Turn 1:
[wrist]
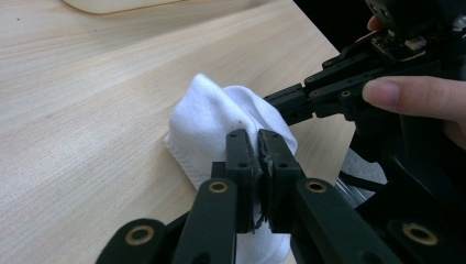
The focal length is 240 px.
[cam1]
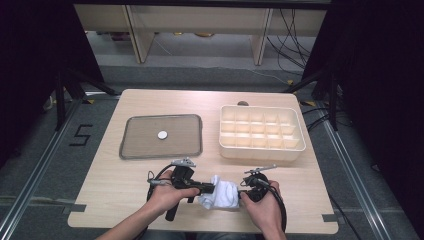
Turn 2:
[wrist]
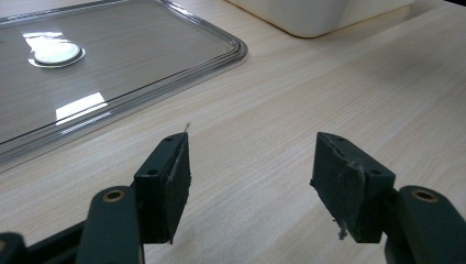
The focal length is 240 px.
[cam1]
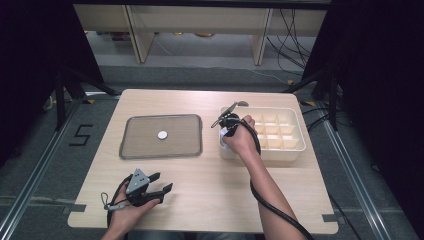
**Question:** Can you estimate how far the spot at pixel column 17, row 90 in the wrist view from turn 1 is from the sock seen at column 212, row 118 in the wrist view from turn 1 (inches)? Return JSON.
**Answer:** {"answer_in": 4.7}

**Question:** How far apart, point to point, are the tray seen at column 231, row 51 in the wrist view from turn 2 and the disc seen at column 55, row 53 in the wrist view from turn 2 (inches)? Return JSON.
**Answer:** {"answer_in": 6.2}

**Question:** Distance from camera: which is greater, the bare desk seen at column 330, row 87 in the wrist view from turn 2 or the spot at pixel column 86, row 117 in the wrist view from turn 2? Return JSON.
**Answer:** {"answer": "bare desk seen at column 330, row 87 in the wrist view from turn 2"}

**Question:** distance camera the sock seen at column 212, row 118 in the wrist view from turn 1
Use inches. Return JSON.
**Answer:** {"answer_in": 3.8}

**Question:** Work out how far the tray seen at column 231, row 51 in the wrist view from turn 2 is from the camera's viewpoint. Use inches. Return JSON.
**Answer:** {"answer_in": 9.3}

